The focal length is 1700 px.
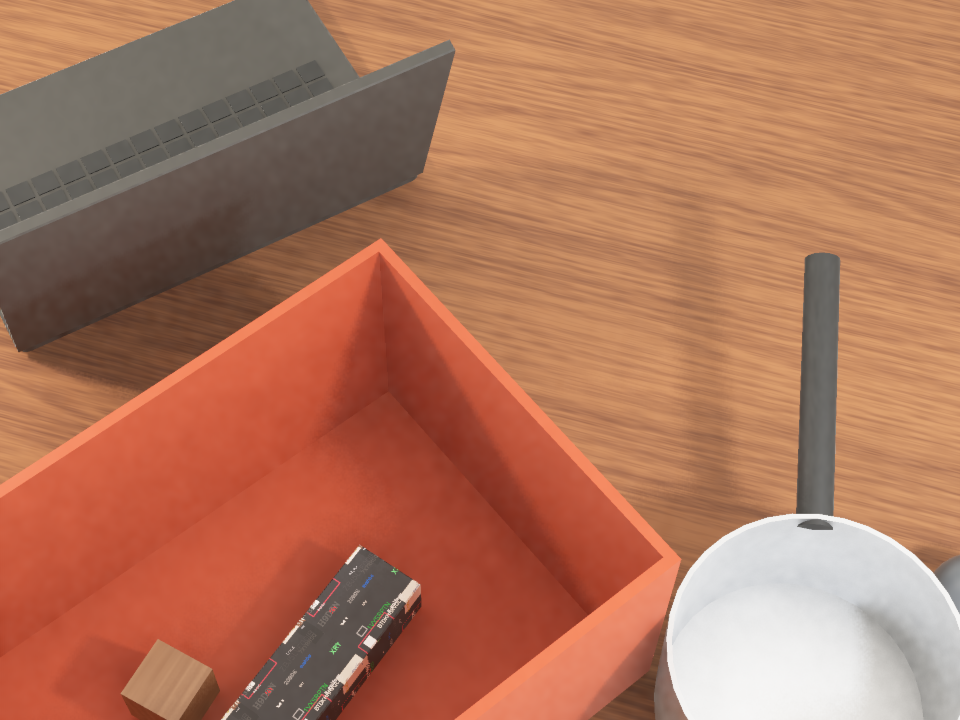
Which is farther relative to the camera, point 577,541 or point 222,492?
point 222,492

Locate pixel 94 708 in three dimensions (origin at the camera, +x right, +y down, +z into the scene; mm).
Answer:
(-231, 209, 1022)

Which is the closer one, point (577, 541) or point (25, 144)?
point (577, 541)

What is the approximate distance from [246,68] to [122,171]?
0.126 metres

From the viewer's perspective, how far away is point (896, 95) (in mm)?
1269

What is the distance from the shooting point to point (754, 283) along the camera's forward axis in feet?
3.885

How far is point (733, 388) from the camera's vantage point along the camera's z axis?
114.2 centimetres

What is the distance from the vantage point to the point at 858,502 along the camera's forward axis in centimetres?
110.1

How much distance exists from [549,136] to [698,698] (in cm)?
43.5

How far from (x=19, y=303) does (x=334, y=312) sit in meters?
0.208

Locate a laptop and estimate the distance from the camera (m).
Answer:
(202,185), 1.034 m

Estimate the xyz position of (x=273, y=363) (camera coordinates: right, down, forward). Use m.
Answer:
(-0.121, 0.002, 1.002)

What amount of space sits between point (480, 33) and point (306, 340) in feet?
1.265

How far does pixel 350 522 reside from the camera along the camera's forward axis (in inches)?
42.74

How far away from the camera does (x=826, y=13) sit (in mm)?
1309

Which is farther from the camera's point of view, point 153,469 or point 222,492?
point 222,492

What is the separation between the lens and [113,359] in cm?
114.7

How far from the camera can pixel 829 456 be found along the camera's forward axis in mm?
1005
